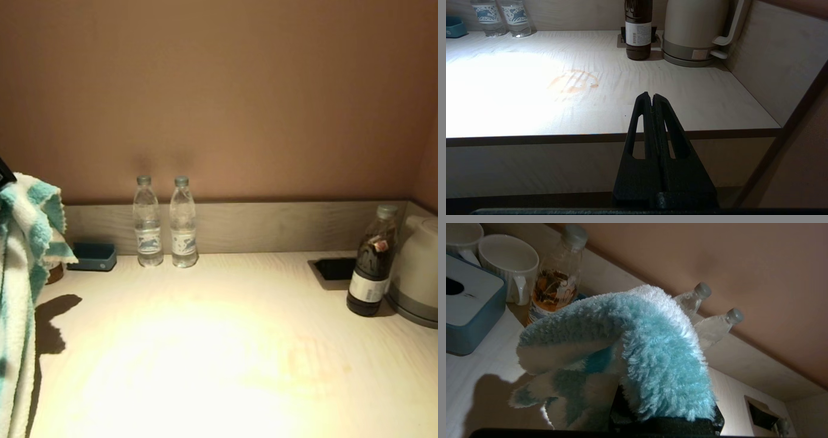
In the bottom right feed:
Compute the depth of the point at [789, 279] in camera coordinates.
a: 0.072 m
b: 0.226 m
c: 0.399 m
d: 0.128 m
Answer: c
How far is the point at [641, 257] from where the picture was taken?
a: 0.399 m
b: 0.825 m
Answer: a
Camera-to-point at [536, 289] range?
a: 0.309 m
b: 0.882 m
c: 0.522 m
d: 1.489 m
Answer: a
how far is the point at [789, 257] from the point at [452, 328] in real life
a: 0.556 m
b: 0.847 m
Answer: a
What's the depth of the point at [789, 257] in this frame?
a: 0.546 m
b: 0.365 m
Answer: b
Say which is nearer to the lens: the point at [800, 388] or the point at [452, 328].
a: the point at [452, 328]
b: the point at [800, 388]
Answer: a
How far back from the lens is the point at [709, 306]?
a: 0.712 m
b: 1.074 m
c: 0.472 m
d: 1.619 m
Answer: c
